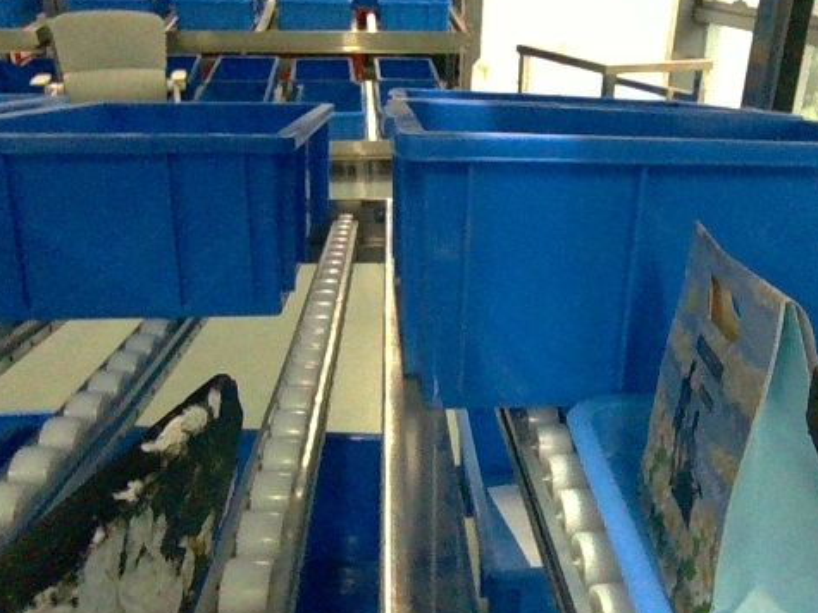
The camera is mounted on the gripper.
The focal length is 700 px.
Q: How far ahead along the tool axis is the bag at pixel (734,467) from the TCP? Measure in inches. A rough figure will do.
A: 4 inches from the fingertips.
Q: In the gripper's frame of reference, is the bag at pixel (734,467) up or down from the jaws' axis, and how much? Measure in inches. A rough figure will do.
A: 5 inches down in the tool frame.
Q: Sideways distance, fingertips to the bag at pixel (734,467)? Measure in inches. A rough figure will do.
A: 3 inches right or so.
